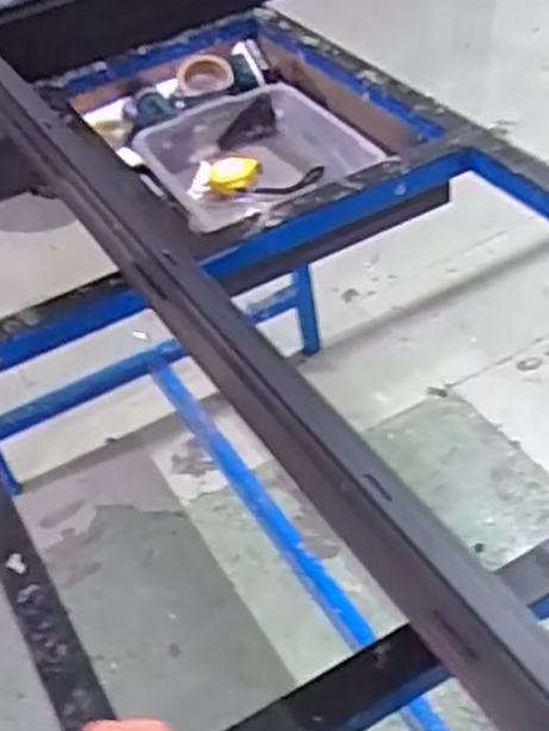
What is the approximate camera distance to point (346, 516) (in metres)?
0.749

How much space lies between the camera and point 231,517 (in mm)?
1881

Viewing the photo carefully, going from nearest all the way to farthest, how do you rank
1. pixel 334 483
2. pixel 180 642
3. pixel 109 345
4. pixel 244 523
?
pixel 334 483
pixel 180 642
pixel 244 523
pixel 109 345

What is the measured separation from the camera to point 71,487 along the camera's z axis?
1.981 m

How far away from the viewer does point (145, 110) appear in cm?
161.5

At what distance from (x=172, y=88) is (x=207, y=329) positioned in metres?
0.892

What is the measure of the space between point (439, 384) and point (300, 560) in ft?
2.252

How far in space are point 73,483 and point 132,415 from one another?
194 mm

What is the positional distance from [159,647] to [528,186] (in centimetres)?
104.5

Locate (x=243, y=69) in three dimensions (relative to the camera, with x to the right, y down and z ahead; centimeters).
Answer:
(-5.2, -50.2, 160.5)

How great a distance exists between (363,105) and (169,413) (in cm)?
82.9

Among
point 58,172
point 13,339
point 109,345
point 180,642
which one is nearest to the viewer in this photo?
point 13,339

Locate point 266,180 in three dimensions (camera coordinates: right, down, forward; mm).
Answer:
(-12, -287, 1461)

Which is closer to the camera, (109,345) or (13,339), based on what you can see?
(13,339)

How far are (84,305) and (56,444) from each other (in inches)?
38.12

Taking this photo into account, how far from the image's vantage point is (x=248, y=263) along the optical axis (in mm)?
1253

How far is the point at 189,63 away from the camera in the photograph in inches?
66.99

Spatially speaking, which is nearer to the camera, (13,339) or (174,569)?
(13,339)

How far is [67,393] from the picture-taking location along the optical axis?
6.618 feet

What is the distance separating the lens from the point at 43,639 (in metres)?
0.763

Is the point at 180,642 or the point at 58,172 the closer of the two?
the point at 58,172

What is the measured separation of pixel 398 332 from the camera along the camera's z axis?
2351mm

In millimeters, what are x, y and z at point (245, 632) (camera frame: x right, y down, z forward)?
(-53, 494, 1679)
